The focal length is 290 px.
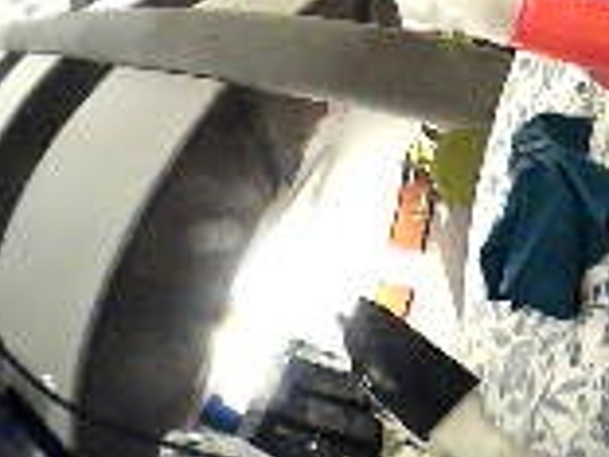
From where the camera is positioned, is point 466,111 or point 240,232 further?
point 240,232

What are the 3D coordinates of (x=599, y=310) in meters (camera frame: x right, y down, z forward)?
(0.312, 0.121, 0.236)

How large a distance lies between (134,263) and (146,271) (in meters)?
0.143

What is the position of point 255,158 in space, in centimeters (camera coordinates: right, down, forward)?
(-46.7, -63.2, 276.8)

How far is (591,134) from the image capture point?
268mm

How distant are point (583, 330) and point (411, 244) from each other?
5503 mm

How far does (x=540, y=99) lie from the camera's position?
1.373 feet

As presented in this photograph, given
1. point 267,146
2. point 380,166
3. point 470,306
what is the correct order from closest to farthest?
point 470,306
point 267,146
point 380,166

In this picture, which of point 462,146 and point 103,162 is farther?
point 103,162

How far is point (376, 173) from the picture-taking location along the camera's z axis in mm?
5372

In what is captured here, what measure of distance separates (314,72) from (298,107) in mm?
1343

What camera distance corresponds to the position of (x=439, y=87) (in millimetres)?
1553

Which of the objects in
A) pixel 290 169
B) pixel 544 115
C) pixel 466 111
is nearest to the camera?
pixel 544 115

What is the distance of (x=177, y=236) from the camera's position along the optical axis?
2171 millimetres

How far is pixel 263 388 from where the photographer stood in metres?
3.857

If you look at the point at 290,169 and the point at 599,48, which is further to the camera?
the point at 290,169

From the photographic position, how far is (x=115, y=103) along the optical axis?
2103 mm

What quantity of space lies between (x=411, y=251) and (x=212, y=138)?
14.745 ft

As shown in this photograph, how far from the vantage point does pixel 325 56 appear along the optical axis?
5.574ft

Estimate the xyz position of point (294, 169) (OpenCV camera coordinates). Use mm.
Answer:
(-129, -697, 3628)

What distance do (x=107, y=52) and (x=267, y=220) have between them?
7.929ft

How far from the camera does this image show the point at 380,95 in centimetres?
169.9

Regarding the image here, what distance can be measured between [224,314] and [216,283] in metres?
0.586
